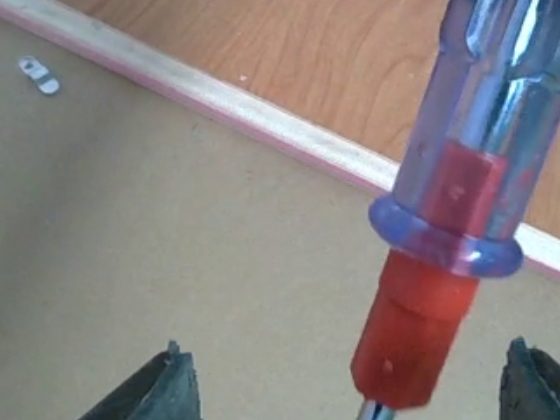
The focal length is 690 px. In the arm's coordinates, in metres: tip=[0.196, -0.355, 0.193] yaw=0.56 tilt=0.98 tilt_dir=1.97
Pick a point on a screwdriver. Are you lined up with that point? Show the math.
Screwdriver: pixel (524, 11)
Where the gripper would land if lowered vertically: (338, 404)
Error right in the image ≈ 0.014 m
Error up in the image ≈ 0.040 m
Image right, in the arm's axes = (cos(yaw), sin(yaw)) = (cos(0.56), sin(0.56)) = (0.847, 0.531)
Image up, in the arm's axes = (-sin(yaw), cos(yaw)) = (-0.531, 0.847)
Move = error right × image right + error up × image up = 0.014 × (0.847, 0.531) + 0.040 × (-0.531, 0.847) = (-0.009, 0.041) m
Goal = tip + move = (0.196, -0.355) + (-0.009, 0.041) = (0.187, -0.314) m
Distance to move = √((-0.009)² + 0.041²) = 0.042 m
Lined up (within 0.02 m)? 0.042 ≥ 0.02, so no
